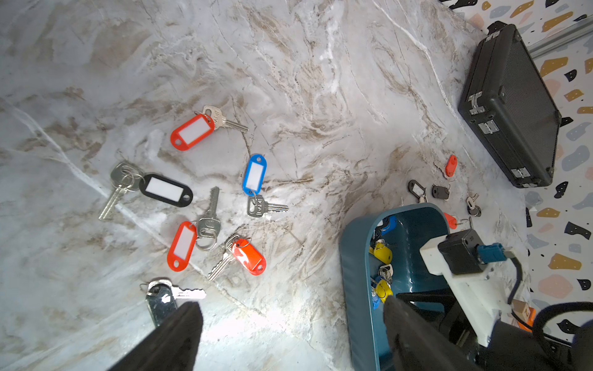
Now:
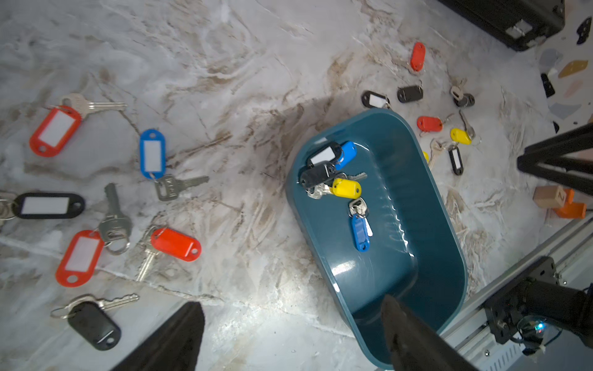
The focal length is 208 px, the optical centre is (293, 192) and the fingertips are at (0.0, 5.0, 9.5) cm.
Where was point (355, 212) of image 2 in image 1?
[384, 275]
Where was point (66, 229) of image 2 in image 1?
[170, 214]
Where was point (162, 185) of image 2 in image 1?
[253, 202]
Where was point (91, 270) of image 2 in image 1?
[187, 259]
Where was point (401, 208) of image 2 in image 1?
[417, 283]
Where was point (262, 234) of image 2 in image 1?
[312, 270]
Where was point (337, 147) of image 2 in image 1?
[386, 218]
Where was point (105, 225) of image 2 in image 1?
[202, 222]
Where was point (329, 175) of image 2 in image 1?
[374, 238]
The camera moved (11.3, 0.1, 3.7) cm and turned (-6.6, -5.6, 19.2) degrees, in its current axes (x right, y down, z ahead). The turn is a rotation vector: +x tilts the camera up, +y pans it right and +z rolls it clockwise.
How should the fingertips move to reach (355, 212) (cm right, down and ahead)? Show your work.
Same point in image 1: (384, 275)
Lens distortion: small
Corrected for the turn = (384, 275) rotated by (6.6, 5.6, -19.2) degrees = (425, 214)
Disparity in x = 425 - 355 = 70 px
Pixels from centre = 425 - 293 = 132 px
Depth = (focal length * move right - pixels from centre * move ahead) / disparity = (208 * 11.3 - 132 * 3.7) / 70 = (2350.4 - 488.4) / 70 = 1862 / 70 = 26.6 cm
Right of the camera ≈ 7.9 cm
Down from the camera ≈ 2.4 cm
Offset = (right, down, depth) - fingertips = (7.9, 2.4, 26.6) - (0.0, 5.0, 9.5) = (7.9, -2.6, 17.1) cm
Between the fingers? no
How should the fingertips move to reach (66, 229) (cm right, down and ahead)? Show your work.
Same point in image 1: (170, 214)
Lens distortion: small
Corrected for the turn = (170, 214) rotated by (6.6, 5.6, -19.2) degrees = (206, 223)
Disparity in x = 206 - 66 = 140 px
Pixels from centre = 206 - 293 = -87 px
Depth = (focal length * move right - pixels from centre * move ahead) / disparity = (208 * 11.3 - (-87) * 3.7) / 140 = (2350.4 - (-321.9)) / 140 = 2672.3 / 140 = 19.1 cm
Right of the camera ≈ -20.8 cm
Down from the camera ≈ 3.1 cm
Offset = (right, down, depth) - fingertips = (-20.8, 3.1, 19.1) - (0.0, 5.0, 9.5) = (-20.8, -1.9, 9.6) cm
Between the fingers? no
